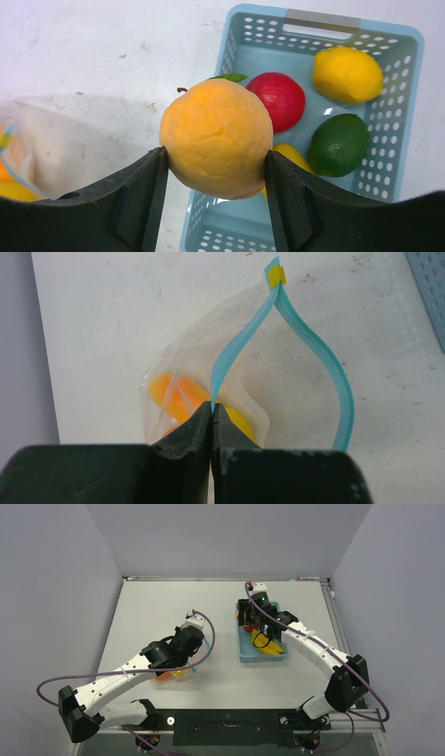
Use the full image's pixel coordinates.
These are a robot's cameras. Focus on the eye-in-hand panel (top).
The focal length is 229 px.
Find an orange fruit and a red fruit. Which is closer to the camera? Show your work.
Orange fruit: pixel (216, 134), depth ≈ 12.5 cm
Red fruit: pixel (281, 100), depth ≈ 26.2 cm
Compare the depths: 12.5 < 26.2
Closer to the camera: orange fruit
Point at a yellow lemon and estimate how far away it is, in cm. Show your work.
Pixel: (346, 73)
Opposite edges: (346, 104), (350, 48)
Size in the image = sqrt((350 - 346)^2 + (104 - 48)^2) = 56 px
Real size ≈ 6.6 cm
Depth = focal length * real size / size in the image = 229 * 6.6 / 56 = 27.0 cm
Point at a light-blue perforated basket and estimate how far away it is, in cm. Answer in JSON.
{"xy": [404, 79], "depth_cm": 24.5}
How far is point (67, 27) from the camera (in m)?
0.37
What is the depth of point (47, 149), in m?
0.36
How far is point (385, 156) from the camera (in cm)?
25.0
